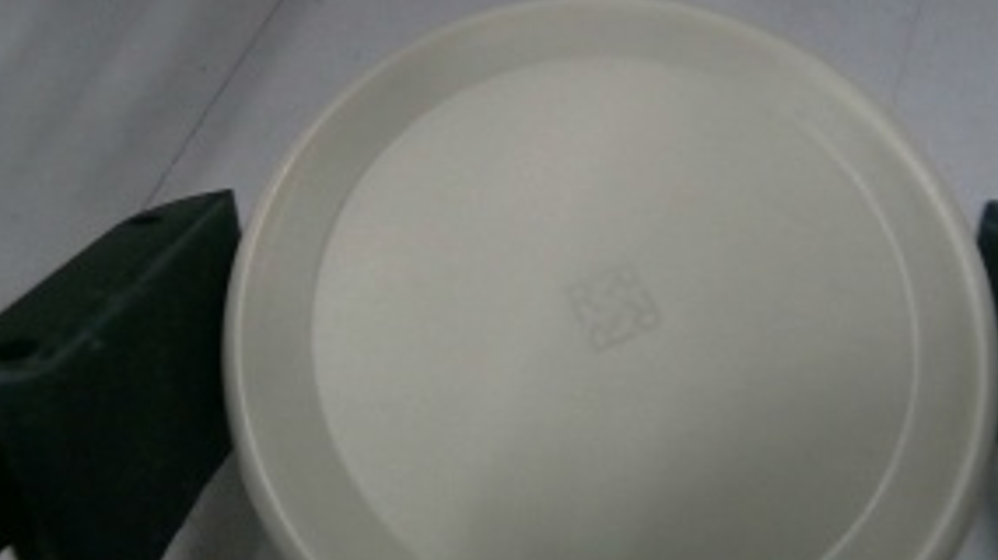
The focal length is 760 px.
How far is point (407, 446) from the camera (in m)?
0.073
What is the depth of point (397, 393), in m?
0.075
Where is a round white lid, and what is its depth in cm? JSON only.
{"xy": [611, 344], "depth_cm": 7.7}
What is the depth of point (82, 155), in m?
0.109
